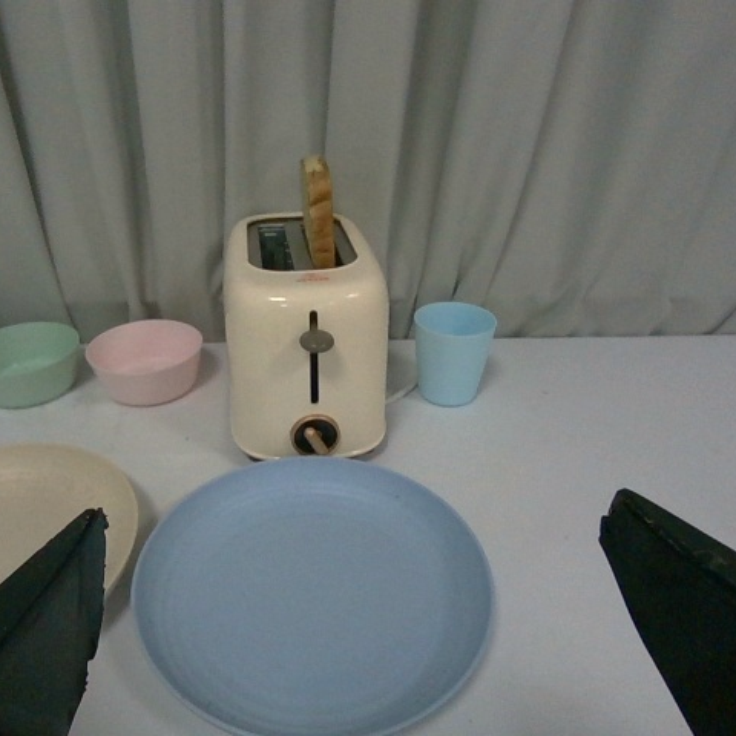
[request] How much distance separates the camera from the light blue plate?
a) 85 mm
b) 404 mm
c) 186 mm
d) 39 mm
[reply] b)
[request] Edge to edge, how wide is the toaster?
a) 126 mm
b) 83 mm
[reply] a)
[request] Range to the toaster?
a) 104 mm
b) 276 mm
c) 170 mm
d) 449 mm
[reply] d)
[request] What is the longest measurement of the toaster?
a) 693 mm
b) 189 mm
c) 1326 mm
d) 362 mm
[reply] b)
